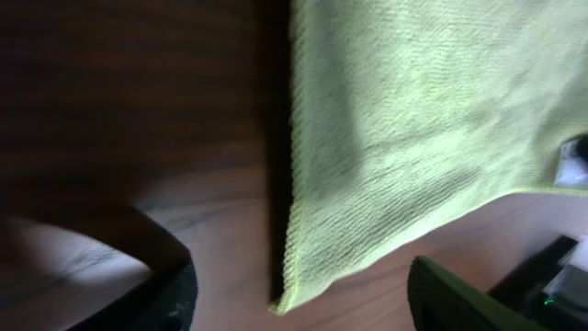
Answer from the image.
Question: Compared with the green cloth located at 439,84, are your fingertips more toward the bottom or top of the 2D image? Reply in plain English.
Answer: The fingertips are nearer the bottom of the 2D image than the green cloth located at 439,84.

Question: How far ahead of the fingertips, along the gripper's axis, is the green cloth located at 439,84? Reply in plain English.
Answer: Looking down the gripper's axis, the fingertips are behind the green cloth located at 439,84 by 2.5 in.

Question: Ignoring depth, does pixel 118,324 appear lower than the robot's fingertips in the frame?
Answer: Yes.

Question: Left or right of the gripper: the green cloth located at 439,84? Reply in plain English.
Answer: For alignment with the green cloth located at 439,84, the direction of travel is right.

